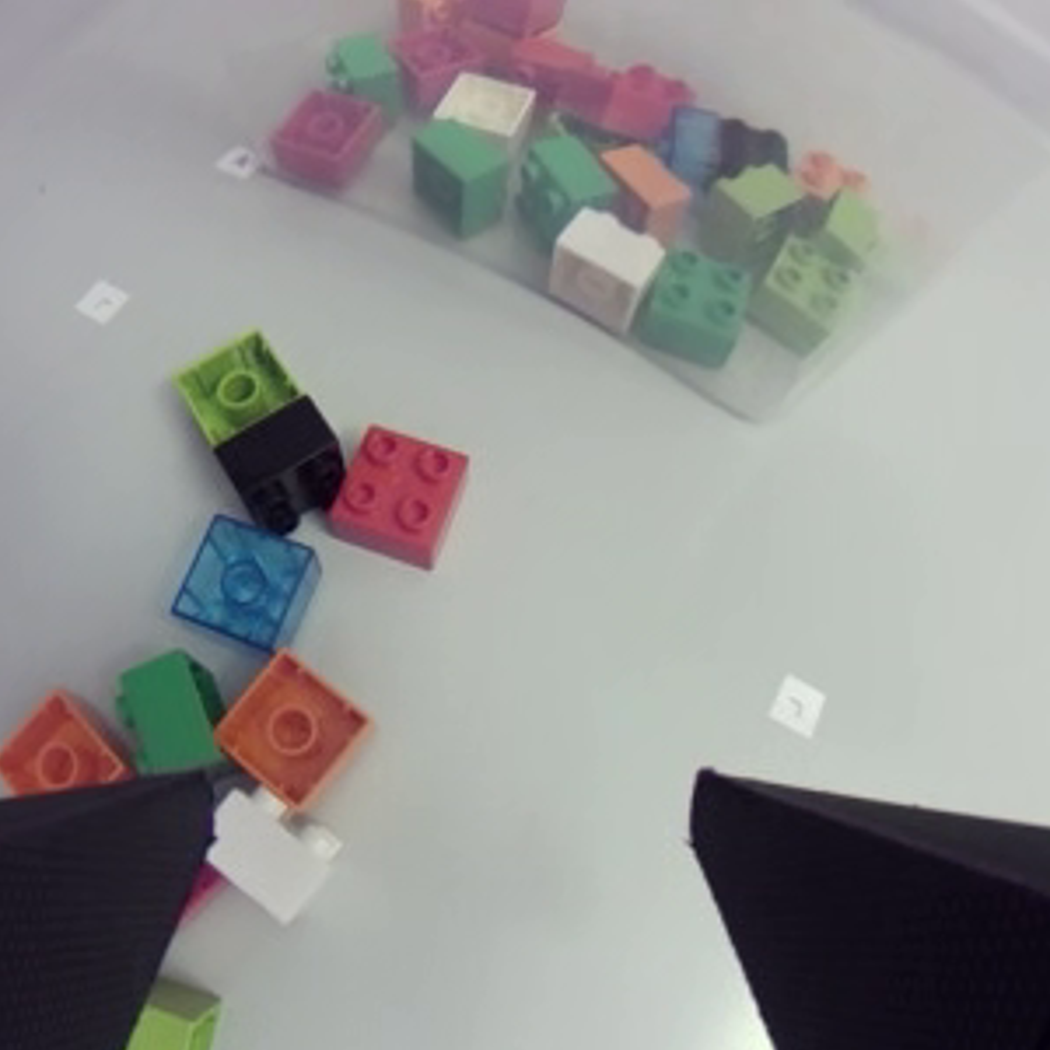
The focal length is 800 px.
<question>How about one of the loose bricks, does it exceed 3 inches across? Format: JSON</question>
<answer>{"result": false}</answer>
